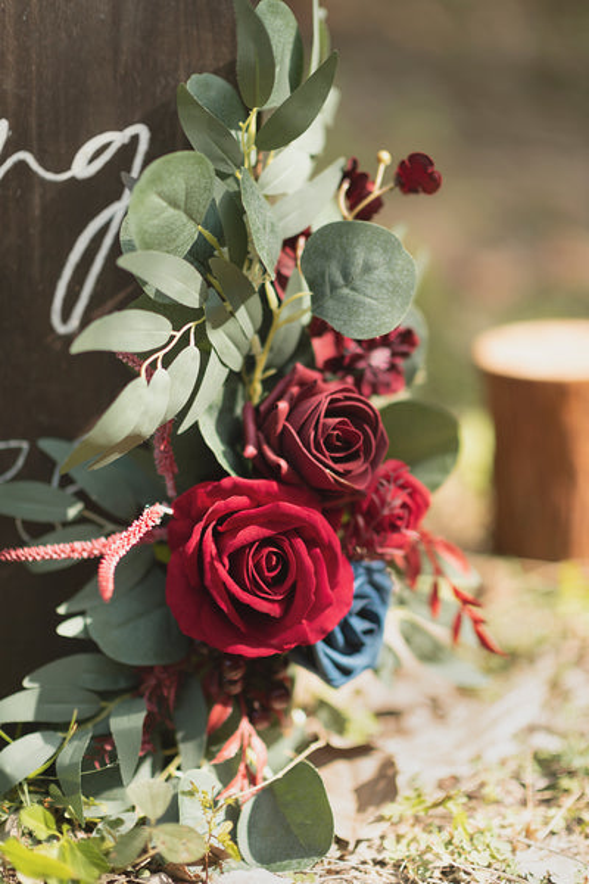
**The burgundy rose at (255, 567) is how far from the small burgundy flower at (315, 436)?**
I'd say 64 mm.

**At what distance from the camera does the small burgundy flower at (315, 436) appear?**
Estimated at 567 mm.

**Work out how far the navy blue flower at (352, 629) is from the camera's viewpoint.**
Depth: 612 mm.

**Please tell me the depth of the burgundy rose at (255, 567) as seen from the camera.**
I'd say 553 mm.

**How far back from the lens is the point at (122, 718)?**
Looks like 592 mm.

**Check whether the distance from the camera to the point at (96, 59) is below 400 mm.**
no

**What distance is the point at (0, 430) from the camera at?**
Around 630 mm.

